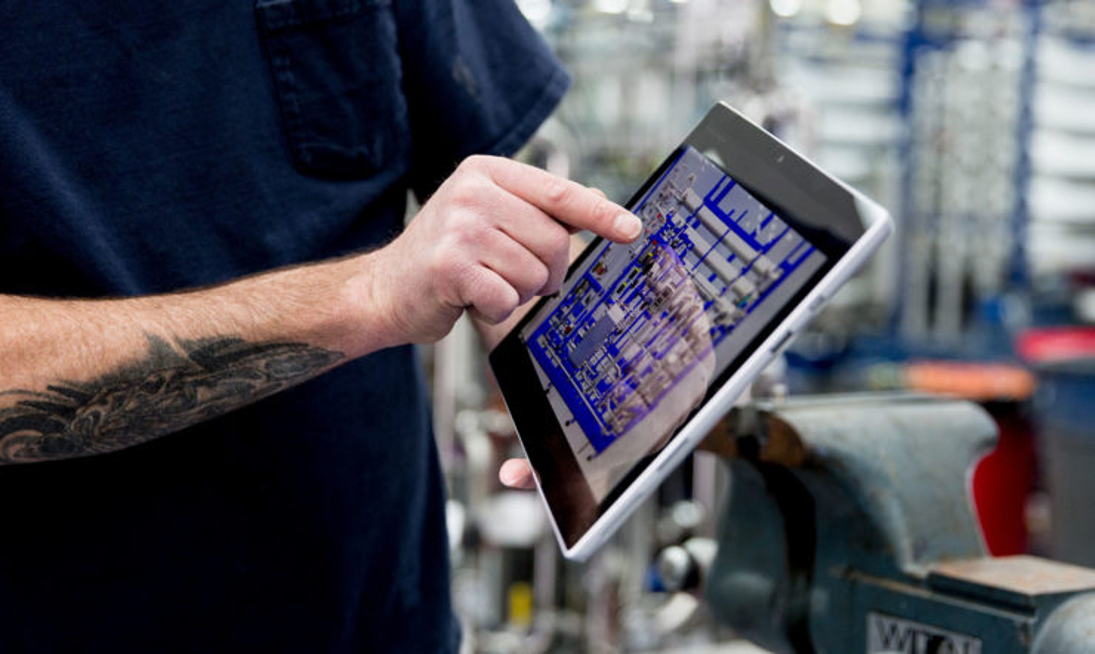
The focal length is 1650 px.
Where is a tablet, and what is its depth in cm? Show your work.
Location: (676, 317)
Opposite edges: (539, 490), (805, 162)
Apparent size = sqrt((805 - 539)^2 + (490 - 162)^2) = 422 px
Physical size: about 23.0 cm
Distance = focal length * physical size / apparent size = 1650 * 23.0 / 422 = 89.9 cm
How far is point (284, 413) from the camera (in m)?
1.13
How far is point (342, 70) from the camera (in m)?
1.17
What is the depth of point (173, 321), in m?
0.99
